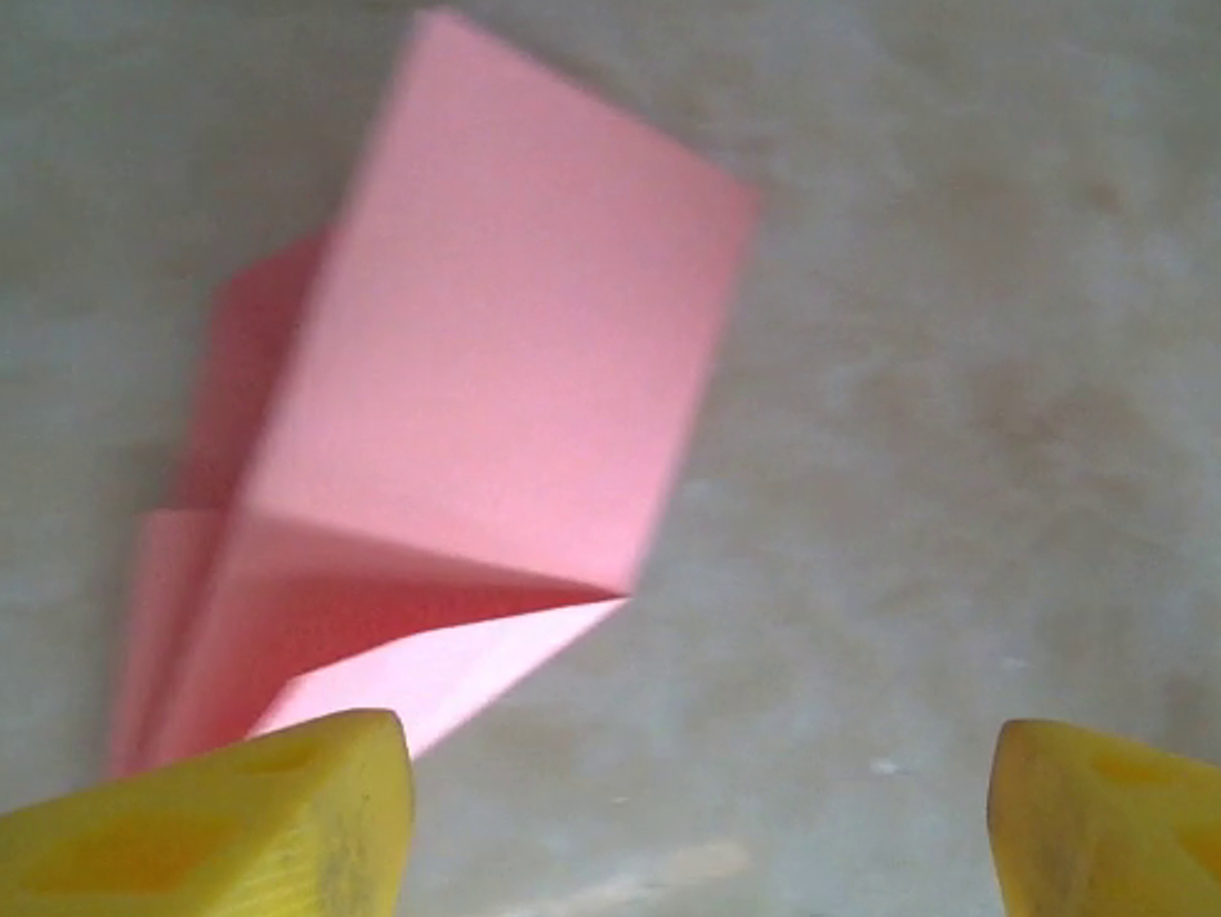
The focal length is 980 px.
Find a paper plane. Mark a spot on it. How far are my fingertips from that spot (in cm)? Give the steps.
Where the fingertips would meet: at (702, 764), depth ≈ 9.4 cm
Paper plane: at (407, 559), depth ≈ 19.7 cm
Ahead = object depth − fingertip depth = 19.7 − 9.4 = 10.3 cm
Right of the fingertips ≈ -5.8 cm
Down from the fingertips ≈ -0.4 cm
Distance = √(ahead² + right² + down²) = √(10.3² + (-5.8)² + (-0.4)²) = 11.8 cm
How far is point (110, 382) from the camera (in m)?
0.19
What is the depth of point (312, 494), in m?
0.19
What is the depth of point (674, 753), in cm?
24.0
